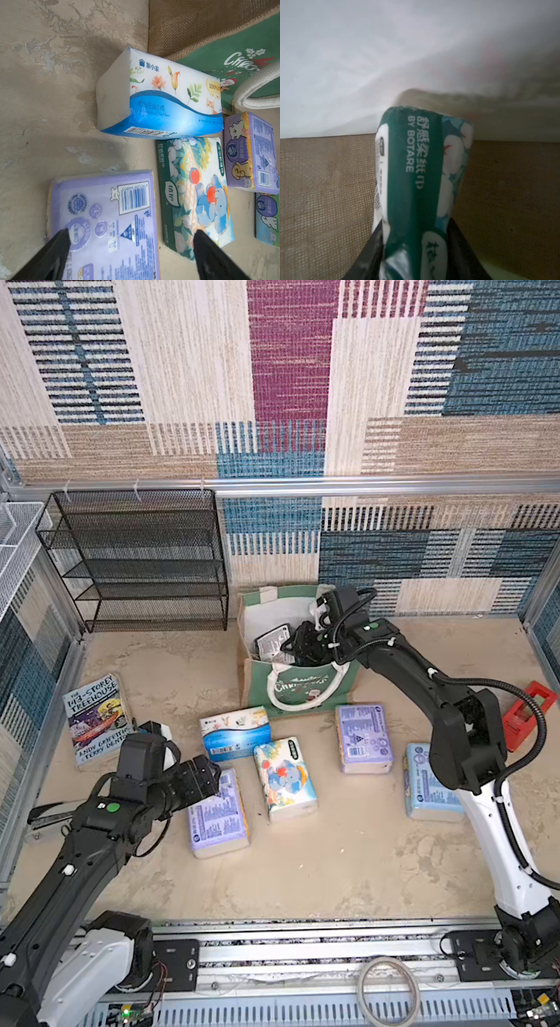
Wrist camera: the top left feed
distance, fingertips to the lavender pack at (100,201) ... 1.8 in.
